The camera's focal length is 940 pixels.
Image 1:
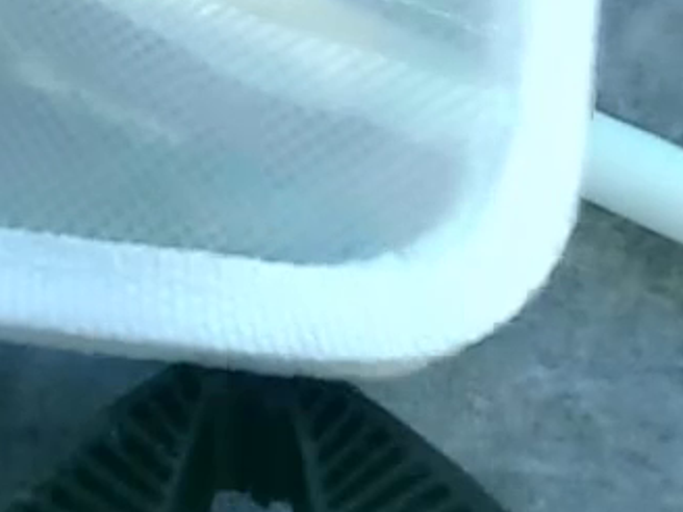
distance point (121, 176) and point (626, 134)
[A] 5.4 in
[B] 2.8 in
B
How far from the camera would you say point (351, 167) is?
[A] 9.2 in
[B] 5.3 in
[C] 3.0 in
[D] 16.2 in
B
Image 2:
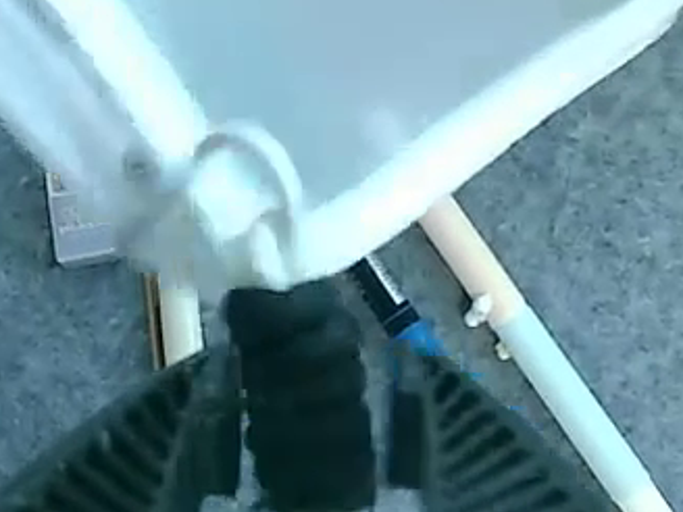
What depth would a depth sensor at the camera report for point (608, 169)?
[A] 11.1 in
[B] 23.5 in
A
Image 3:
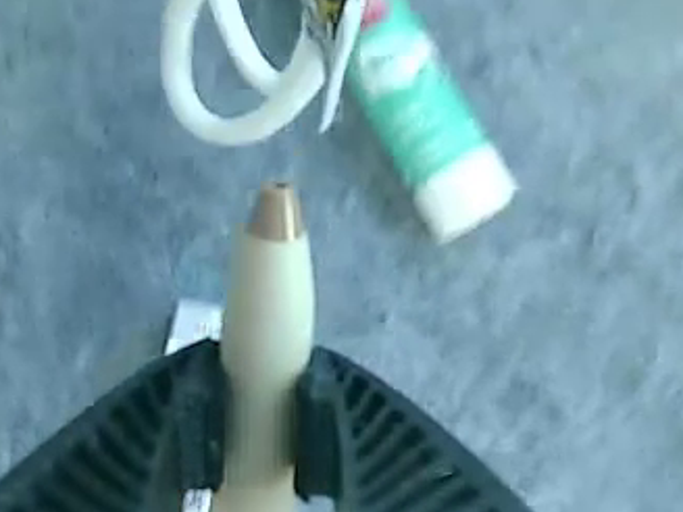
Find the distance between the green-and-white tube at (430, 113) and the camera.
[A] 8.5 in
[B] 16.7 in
A
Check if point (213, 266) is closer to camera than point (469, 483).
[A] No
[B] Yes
A
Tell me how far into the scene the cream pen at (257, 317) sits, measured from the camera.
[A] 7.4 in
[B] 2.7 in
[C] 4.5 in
C
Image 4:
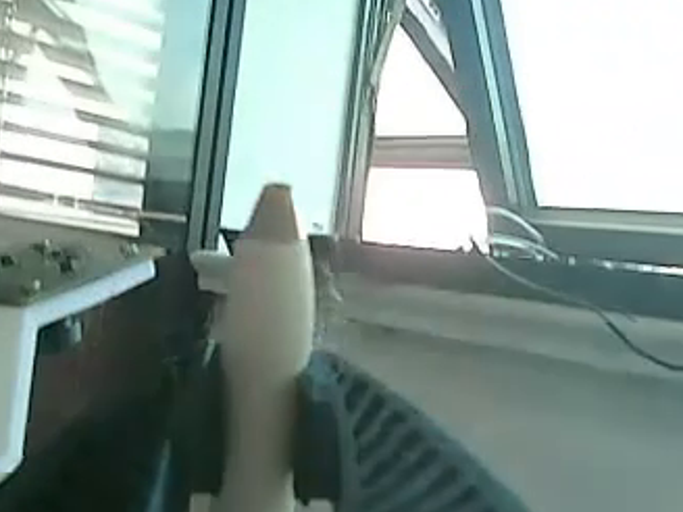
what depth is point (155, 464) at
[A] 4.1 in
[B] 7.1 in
A
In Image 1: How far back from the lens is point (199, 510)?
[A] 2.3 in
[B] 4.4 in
B
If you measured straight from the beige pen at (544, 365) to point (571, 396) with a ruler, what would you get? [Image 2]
0.4 in
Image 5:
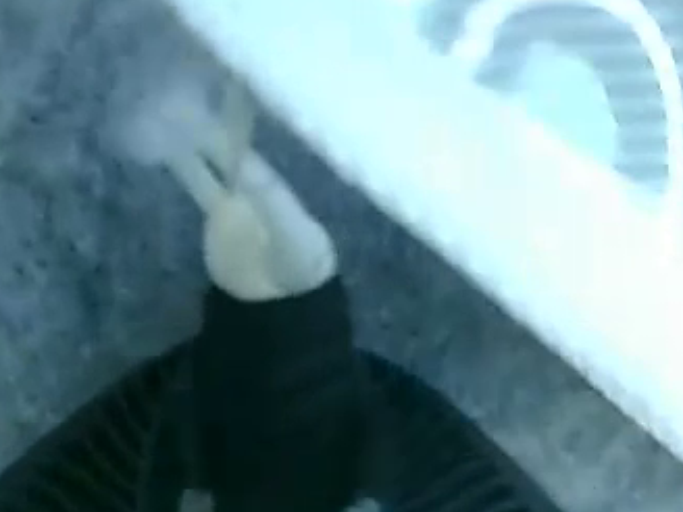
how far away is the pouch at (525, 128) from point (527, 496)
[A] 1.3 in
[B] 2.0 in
B
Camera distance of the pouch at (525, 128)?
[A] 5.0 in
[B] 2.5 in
A
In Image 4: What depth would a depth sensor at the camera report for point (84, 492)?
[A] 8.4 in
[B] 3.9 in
B
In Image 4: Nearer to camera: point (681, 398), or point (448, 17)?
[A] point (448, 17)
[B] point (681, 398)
B
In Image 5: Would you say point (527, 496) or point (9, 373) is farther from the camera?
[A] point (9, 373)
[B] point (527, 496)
A
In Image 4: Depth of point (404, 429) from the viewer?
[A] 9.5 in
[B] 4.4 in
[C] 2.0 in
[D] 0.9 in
B
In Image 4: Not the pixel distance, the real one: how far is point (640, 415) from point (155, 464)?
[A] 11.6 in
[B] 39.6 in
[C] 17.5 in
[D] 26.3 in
C
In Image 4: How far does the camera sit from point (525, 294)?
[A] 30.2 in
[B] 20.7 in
B
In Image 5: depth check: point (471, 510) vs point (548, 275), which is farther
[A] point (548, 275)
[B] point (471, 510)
A
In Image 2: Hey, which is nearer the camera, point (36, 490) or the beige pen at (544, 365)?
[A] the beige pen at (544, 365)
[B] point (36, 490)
B
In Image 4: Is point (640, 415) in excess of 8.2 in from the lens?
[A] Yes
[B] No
A
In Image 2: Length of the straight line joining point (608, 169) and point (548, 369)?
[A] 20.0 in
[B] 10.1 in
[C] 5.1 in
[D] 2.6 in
D
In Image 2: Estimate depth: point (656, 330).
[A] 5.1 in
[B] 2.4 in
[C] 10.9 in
C
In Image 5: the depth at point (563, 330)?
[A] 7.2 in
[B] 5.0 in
B
